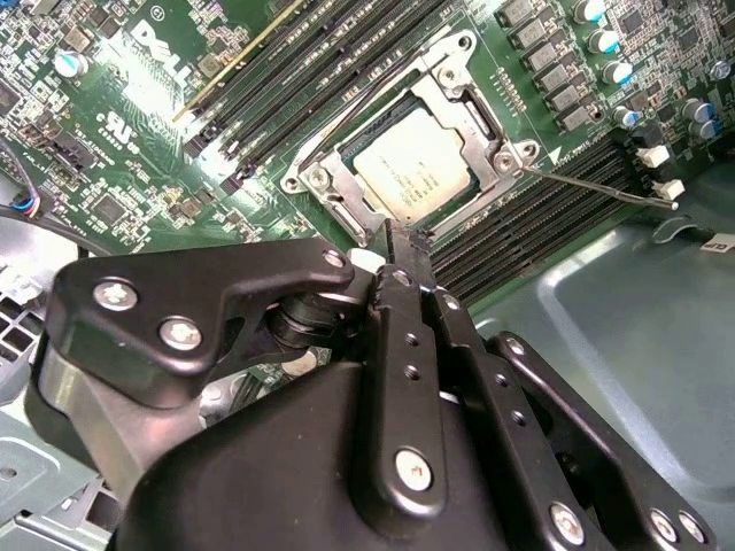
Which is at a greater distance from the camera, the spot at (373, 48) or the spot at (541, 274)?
spot at (541, 274)
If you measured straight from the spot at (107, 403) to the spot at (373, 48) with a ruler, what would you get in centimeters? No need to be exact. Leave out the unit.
16
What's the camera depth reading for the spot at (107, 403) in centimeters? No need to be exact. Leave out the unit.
7
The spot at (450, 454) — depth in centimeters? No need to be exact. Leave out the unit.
8
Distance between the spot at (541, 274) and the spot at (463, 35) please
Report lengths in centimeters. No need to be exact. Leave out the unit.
13
